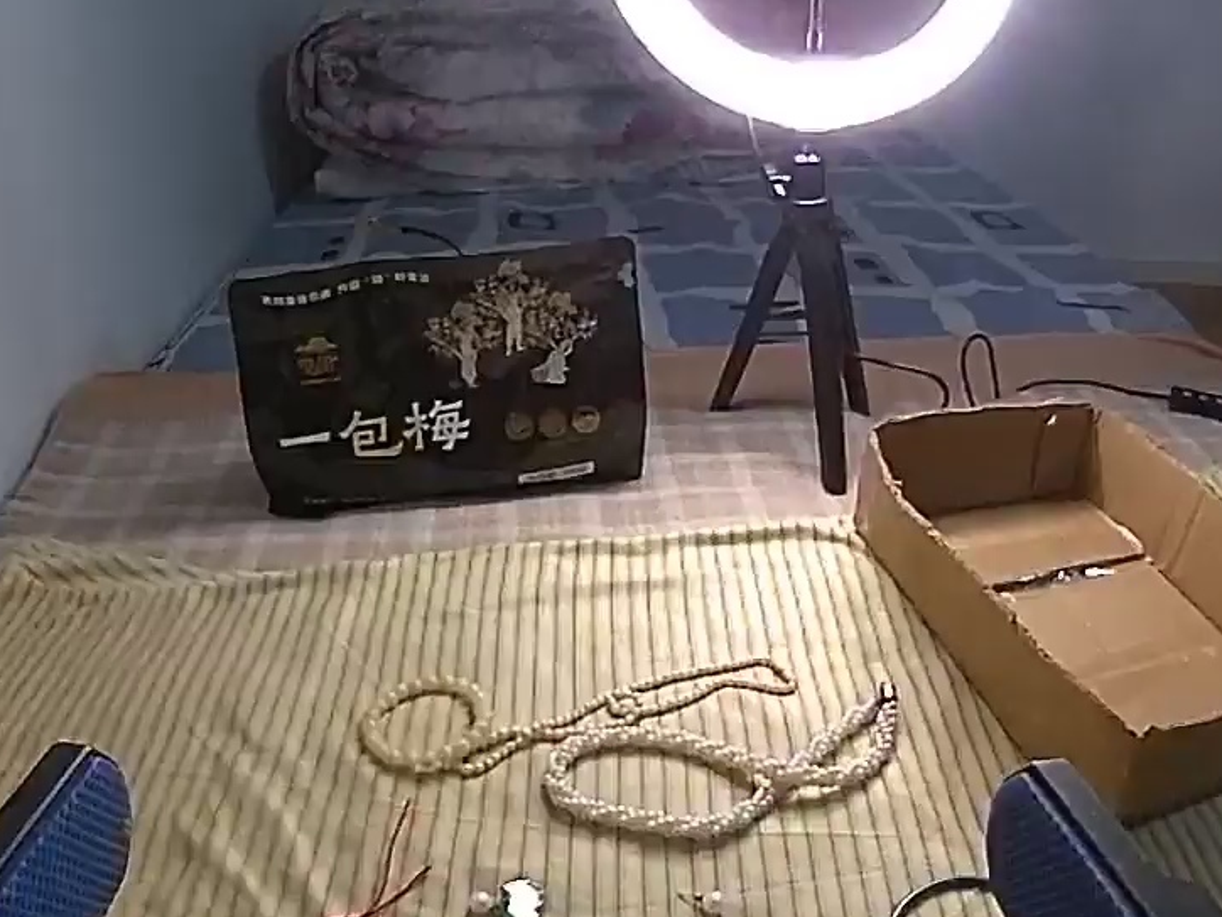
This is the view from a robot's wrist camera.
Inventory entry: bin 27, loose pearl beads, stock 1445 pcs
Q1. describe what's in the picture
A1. Beaded necklaces lie on a striped yellow cloth, with a black printed bag, an open cardboard box and a lit ring light on a tripod behind them, and a patterned bed cover and rolled bedding at the back.

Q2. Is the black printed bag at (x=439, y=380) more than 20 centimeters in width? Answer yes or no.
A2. No.

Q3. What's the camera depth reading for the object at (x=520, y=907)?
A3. Around 35.7 centimeters.

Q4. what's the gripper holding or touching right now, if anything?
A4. It isn't holding anything; the two blue-padded fingers are apart with nothing gripped between them.

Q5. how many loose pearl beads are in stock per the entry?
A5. The entry lists 1445 pcs in stock.

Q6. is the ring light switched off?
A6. No, the ring light is on and glowing brightly.

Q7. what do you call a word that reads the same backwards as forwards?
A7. A palindrome

